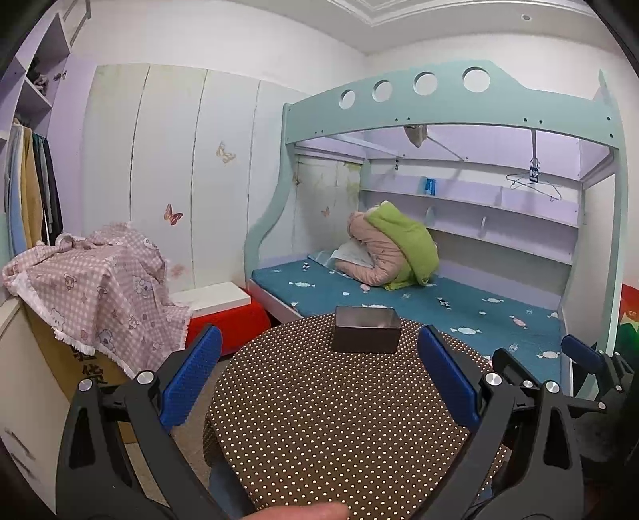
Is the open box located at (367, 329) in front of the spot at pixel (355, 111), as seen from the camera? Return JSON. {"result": true}
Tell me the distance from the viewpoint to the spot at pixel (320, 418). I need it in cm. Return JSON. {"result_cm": 32.6}
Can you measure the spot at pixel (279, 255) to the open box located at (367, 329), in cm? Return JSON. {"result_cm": 144.1}
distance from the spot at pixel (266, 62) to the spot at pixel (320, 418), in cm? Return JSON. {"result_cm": 200.8}
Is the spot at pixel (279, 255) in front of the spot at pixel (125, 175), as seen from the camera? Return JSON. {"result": false}
